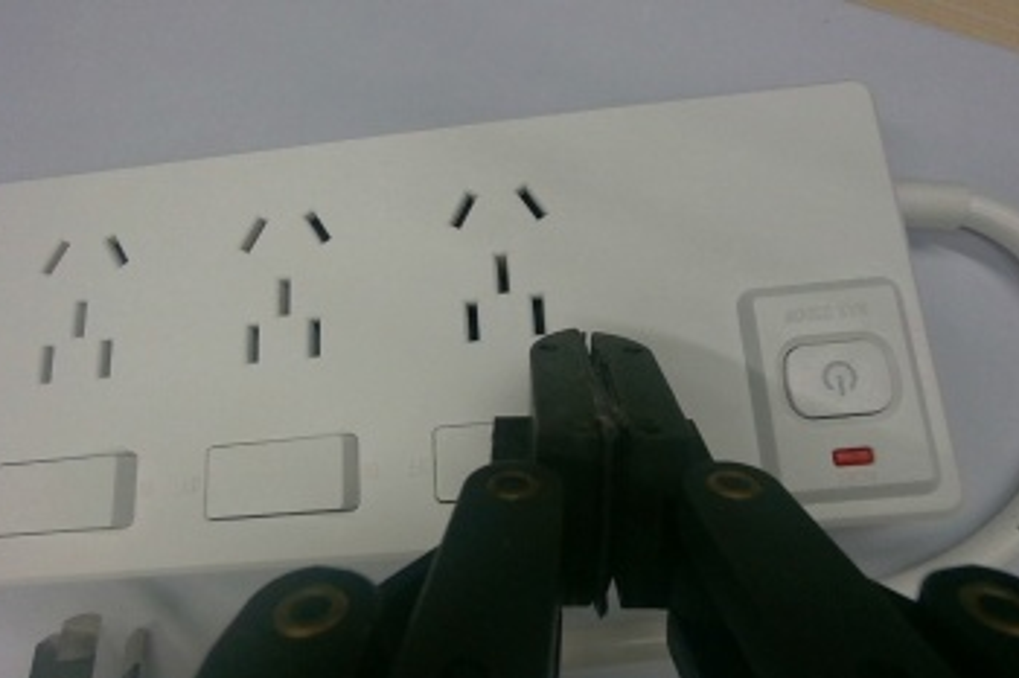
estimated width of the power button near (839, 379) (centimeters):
1.8
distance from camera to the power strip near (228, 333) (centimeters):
12.5
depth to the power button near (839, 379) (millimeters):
109
